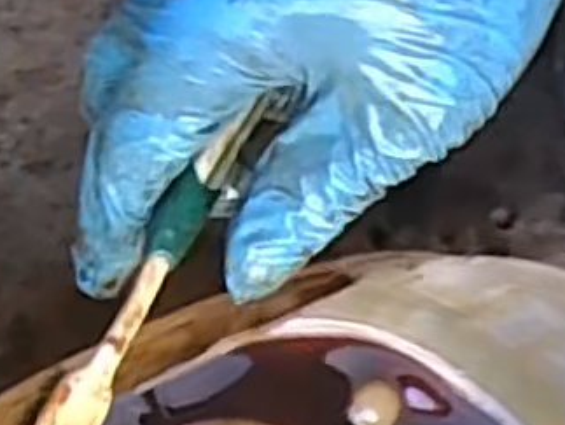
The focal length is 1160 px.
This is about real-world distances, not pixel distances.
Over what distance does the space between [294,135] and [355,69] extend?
0.028m

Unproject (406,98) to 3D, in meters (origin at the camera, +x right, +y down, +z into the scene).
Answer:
(0.026, -0.024, 0.245)

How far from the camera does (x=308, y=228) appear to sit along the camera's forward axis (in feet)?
0.875

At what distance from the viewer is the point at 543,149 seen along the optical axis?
1.441 feet

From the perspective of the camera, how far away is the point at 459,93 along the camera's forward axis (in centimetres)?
24.7

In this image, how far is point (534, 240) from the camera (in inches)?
18.28

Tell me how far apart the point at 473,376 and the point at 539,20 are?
0.767 feet

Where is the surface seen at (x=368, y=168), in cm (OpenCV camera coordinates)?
(1.8, -1.0, 25.7)

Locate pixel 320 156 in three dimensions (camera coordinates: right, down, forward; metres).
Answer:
(0.008, -0.012, 0.260)

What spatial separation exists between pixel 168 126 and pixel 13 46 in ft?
0.896

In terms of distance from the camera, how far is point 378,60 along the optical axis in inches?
9.46

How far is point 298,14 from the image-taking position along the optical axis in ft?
0.778

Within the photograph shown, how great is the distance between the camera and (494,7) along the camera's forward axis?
0.794ft

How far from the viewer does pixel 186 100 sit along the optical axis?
251 mm

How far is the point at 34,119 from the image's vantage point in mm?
499
